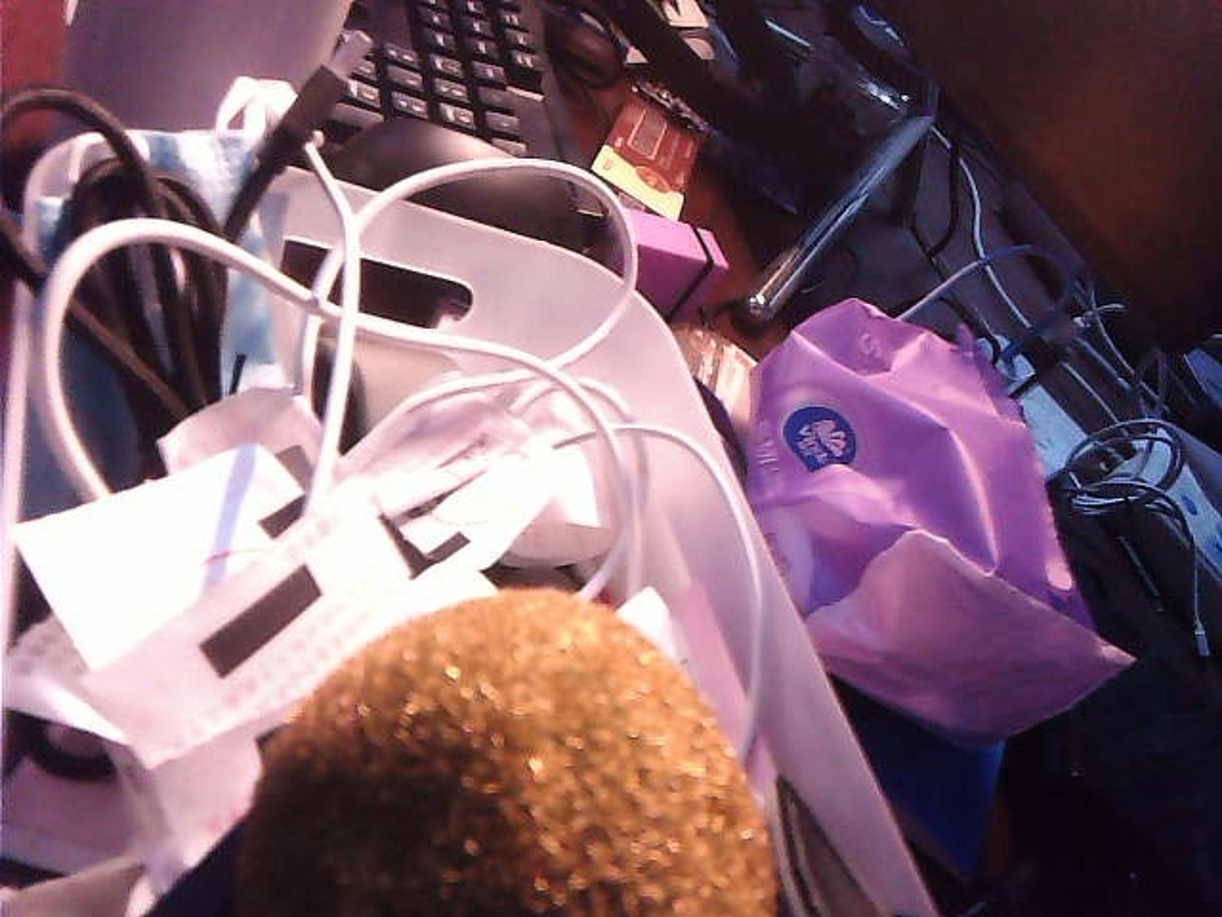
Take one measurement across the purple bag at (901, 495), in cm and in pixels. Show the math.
Physical size ≈ 16.0 cm
Edges: (820, 314), (1009, 734)
Apparent size = √((1009 − 820)² + (734 − 314)²) = 461 px
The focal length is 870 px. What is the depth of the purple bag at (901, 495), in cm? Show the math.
Depth = focal length × physical size / apparent size = 870 × 16.0 / 461 = 30.2 cm
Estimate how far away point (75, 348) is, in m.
0.148
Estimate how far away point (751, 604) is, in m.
0.204
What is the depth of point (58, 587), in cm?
12.9
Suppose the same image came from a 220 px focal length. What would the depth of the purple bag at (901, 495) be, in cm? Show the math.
Depth = focal length × physical size / apparent size = 220 × 16.0 / 461 = 7.6 cm
